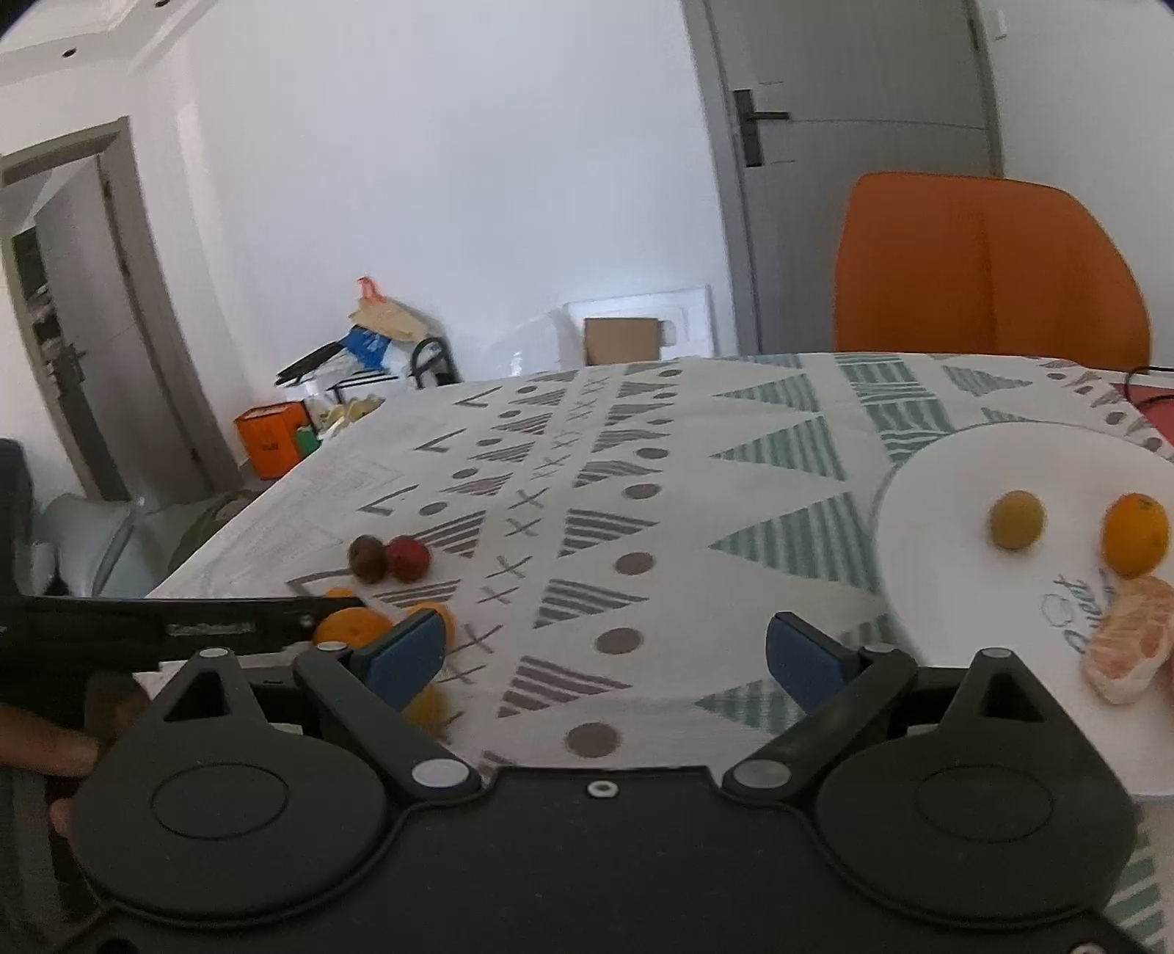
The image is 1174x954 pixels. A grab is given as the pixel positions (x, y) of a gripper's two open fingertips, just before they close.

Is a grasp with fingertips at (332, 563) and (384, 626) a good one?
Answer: No

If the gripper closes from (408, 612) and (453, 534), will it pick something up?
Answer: No

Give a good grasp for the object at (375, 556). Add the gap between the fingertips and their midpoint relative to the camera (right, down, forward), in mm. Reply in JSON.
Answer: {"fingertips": [[332, 594], [451, 535]], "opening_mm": 74, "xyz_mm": [-114, 43, 277]}

